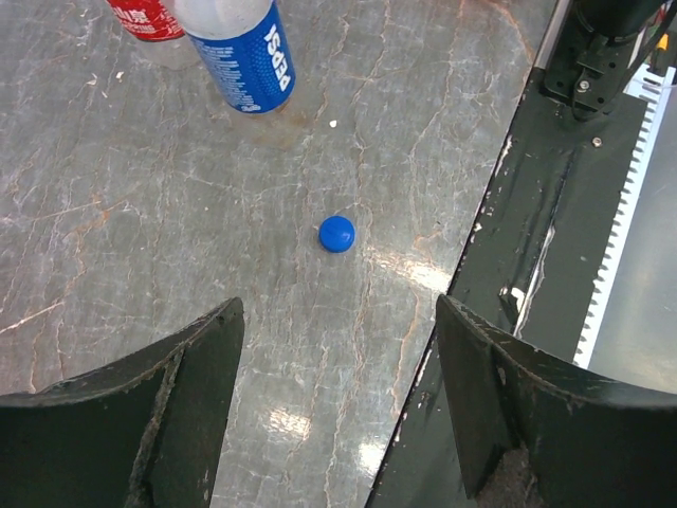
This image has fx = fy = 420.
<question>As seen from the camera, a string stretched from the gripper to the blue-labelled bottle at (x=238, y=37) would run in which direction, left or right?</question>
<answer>left</answer>
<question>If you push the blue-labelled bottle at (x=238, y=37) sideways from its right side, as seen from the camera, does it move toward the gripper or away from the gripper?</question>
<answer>away from the gripper</answer>
